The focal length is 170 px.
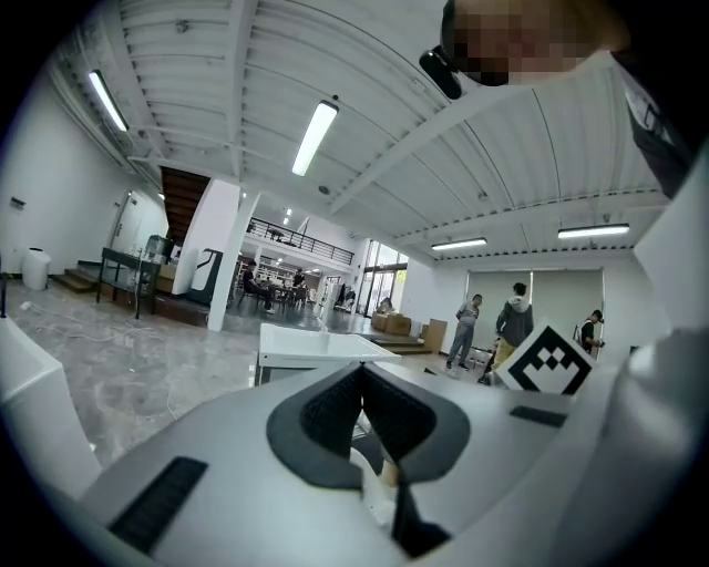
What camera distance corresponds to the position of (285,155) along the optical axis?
79.14 inches

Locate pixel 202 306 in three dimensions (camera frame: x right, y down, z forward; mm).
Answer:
(-2747, 425, 2340)

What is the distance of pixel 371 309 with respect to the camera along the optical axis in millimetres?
5327

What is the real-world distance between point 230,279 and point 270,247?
293.7 cm

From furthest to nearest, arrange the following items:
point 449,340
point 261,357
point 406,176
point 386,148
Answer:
point 449,340 > point 406,176 > point 386,148 > point 261,357

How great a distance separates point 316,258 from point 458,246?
12.926 ft

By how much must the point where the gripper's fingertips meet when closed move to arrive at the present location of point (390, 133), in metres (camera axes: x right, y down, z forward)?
(0.362, -1.684, 1.340)

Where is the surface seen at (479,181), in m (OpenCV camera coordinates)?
(1.603, -1.330, 1.700)

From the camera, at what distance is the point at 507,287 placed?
3.360 metres

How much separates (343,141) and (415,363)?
4.071 metres

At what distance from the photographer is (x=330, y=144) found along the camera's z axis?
1753 millimetres

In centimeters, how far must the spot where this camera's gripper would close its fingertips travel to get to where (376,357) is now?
73.6

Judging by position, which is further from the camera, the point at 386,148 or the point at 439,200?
the point at 439,200

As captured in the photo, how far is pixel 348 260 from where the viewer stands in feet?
18.032

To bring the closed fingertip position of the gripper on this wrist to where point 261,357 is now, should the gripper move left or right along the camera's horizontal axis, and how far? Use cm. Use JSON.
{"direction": "left", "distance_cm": 33.5}

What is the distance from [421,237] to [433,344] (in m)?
3.110

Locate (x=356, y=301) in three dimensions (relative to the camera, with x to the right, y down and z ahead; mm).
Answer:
(-14, 658, 5621)

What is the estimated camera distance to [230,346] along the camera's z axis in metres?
1.946

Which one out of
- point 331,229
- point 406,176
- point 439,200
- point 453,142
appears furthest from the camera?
point 331,229

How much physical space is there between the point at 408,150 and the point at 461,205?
4.645 ft

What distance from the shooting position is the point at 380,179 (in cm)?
226.3

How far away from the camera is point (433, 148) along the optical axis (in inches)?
58.81

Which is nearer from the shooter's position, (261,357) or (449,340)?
(261,357)

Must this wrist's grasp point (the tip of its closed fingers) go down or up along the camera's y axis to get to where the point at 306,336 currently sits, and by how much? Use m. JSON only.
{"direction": "down", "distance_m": 0.248}

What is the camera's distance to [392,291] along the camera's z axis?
202.14 inches

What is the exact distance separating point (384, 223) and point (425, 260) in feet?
6.302
